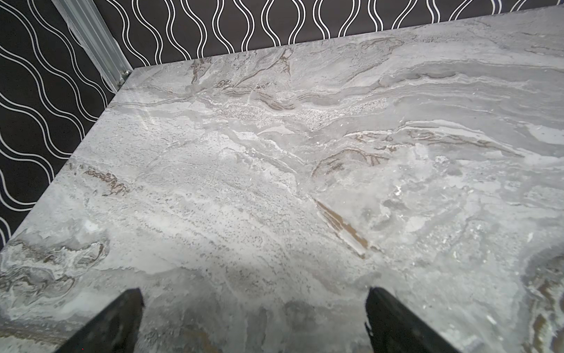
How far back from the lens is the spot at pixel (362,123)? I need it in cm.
23.8cm
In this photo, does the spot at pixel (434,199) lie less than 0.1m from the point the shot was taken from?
no
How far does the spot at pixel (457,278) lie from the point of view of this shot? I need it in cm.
15.1cm
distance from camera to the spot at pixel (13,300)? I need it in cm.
15.4cm
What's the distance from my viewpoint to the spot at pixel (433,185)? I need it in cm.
19.0cm
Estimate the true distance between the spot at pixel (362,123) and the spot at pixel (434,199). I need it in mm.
90mm
